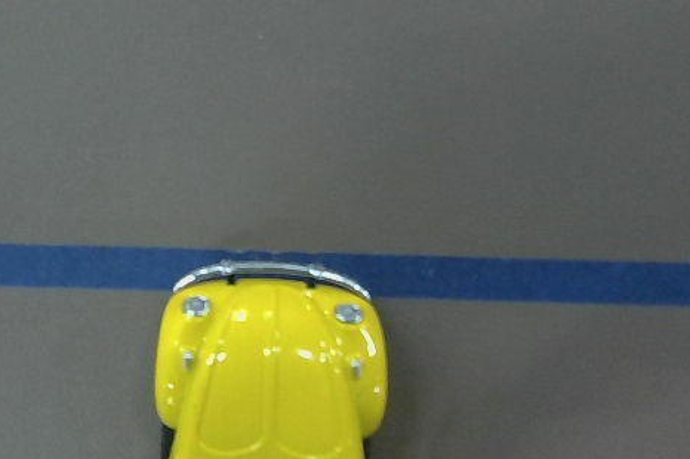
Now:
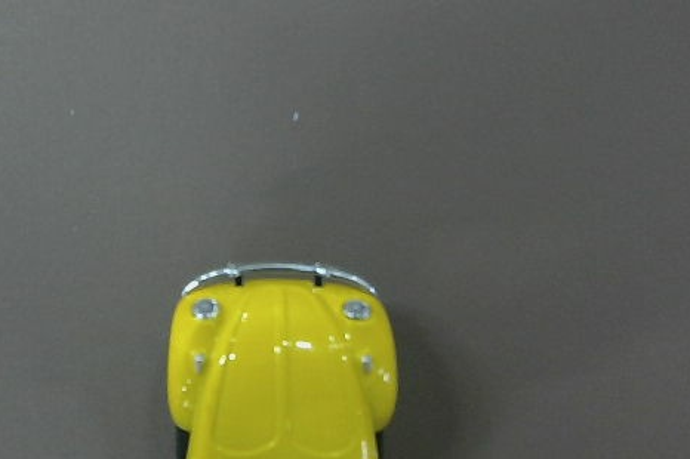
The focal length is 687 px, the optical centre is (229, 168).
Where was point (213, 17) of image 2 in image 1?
out of view
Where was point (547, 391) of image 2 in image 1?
[668, 4]
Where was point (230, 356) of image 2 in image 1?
moved
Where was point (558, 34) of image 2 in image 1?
out of view
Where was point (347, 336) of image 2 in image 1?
moved
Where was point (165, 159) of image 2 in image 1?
out of view
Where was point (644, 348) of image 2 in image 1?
out of view
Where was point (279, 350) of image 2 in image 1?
moved
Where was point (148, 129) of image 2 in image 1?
out of view
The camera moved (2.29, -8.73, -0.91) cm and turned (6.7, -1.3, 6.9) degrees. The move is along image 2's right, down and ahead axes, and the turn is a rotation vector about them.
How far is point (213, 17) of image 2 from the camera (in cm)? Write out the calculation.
Match in image 1: out of view, so can't triangulate
Depth by eye ≈ 18.5 cm
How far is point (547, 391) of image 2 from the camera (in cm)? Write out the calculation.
Match in image 1: (668, 4)
Lens distortion: small
Without the rotation = (668, 4) rotated by (-6.7, 1.3, -6.9) degrees = (661, 34)
Disparity in y = 34 - 391 = -357 px
Pixels from centre = 34 - 168 = -134 px
Depth = (focal length × move down - pixels from centre × move ahead) / disparity = (687 × (-8.73) - (-134) × (-0.91)) / (-357) = (-5997.51 - 121.94) / (-357) = -6119.45 / (-357) = 17.1 cm
